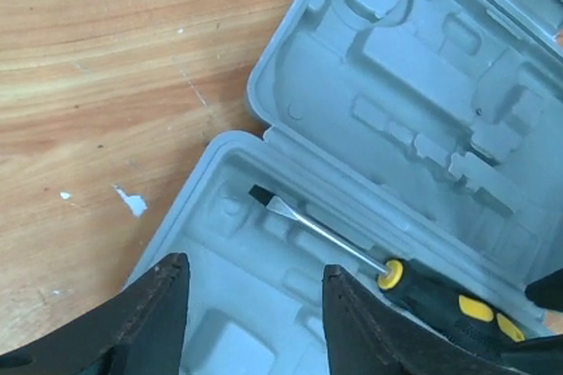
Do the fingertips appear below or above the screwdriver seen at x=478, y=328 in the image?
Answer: Above
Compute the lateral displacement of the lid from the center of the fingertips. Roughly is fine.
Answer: Right: 82 millimeters
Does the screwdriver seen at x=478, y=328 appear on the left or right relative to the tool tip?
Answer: Right
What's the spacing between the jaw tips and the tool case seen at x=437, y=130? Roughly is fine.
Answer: 148 millimeters
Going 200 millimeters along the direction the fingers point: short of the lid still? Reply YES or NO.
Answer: NO
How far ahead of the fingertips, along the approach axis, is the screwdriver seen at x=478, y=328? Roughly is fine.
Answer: 28 millimeters
